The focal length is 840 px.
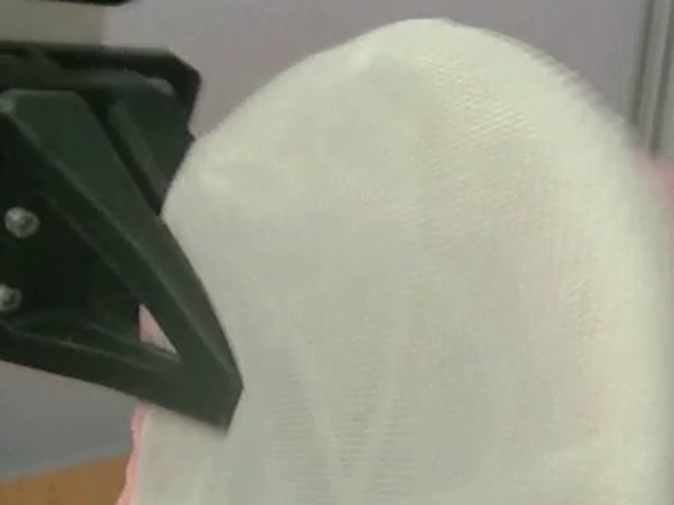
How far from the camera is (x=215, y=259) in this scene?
0.16m

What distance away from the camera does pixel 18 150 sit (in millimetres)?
171

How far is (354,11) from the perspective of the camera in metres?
0.67

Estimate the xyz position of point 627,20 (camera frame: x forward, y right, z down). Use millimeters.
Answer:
(746, 249, -197)

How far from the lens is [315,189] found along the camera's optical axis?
13.8 centimetres

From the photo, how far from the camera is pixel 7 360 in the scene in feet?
0.59

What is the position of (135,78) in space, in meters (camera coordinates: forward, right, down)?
(0.209, -0.049, -0.042)

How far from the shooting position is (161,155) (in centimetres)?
19.1

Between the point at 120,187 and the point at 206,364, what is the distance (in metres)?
0.05

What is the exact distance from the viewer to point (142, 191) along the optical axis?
18.5 cm

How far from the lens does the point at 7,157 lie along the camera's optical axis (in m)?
0.17

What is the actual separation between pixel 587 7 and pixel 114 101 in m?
0.62

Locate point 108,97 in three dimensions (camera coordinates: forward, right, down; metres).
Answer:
(0.196, -0.052, -0.035)

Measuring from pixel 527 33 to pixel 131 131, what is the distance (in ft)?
1.93

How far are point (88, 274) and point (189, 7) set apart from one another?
19.46 inches

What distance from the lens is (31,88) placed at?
18.1cm
